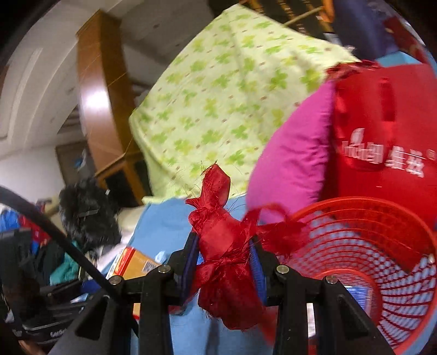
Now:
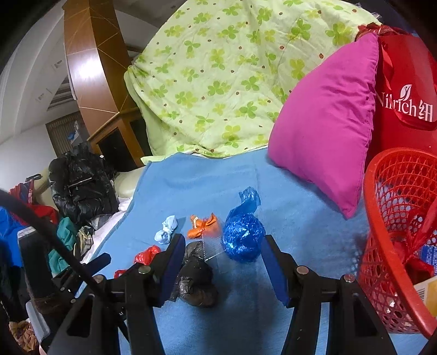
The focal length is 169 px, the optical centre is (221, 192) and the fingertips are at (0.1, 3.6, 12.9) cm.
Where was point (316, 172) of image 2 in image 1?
[275, 221]
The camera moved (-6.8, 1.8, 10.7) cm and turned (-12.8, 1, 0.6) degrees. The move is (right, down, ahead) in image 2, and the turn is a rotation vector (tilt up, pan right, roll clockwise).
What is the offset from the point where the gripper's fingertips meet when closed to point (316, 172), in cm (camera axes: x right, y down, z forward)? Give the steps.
Match in image 1: (275, 221)
Lens distortion: too large to triangulate
Depth ≈ 27.9 cm
Right of the camera ≈ 18.0 cm
Down from the camera ≈ -3.8 cm
Offset = (right, down, depth) - fingertips = (18.0, -3.8, 27.9) - (0.1, 3.6, 12.9) = (17.9, -7.4, 15.0) cm
Between the fingers? no
